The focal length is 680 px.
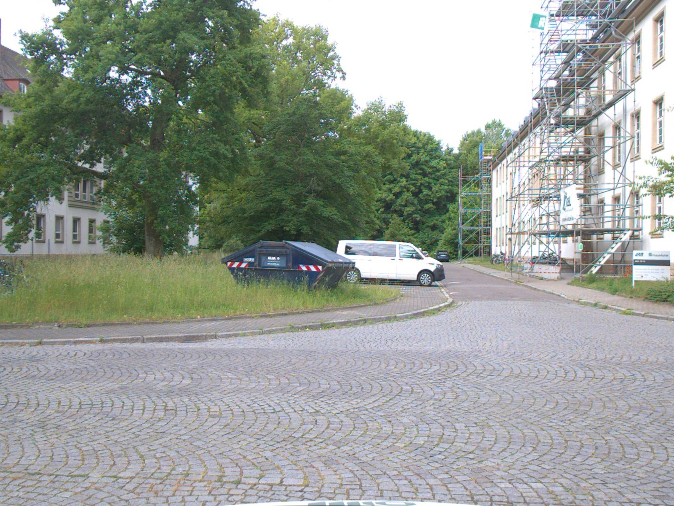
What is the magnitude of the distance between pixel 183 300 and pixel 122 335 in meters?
3.06

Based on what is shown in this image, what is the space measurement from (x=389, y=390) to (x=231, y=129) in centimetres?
2806

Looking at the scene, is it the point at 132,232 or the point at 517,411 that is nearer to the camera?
the point at 517,411

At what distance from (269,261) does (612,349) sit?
1053 cm

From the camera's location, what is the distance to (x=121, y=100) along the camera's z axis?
38698mm

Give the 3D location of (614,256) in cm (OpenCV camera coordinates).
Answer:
(1438, 17, 3545)

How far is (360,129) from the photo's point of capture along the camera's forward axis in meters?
60.2

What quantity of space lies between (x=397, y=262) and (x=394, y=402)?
24983 mm

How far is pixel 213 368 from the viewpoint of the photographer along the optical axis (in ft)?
28.5

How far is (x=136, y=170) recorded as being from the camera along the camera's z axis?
106ft

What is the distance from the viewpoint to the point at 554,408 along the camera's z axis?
21.6 feet

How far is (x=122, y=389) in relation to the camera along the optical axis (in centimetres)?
729

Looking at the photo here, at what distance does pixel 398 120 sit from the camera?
60.5m

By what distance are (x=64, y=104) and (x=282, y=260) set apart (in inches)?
714

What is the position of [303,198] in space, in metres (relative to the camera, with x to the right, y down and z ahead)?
(-2.38, -3.74, 48.89)

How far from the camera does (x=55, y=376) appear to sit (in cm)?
805

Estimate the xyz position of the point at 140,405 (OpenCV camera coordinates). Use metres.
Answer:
(-1.92, 1.41, 6.61)

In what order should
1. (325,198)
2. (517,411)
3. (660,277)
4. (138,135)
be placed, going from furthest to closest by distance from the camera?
(325,198)
(138,135)
(660,277)
(517,411)

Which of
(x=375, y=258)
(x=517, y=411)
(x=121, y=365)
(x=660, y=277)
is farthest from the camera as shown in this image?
(x=375, y=258)

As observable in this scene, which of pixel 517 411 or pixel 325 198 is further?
pixel 325 198

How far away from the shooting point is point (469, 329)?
13.5 m

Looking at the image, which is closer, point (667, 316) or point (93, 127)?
point (667, 316)

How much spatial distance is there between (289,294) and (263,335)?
4345 millimetres
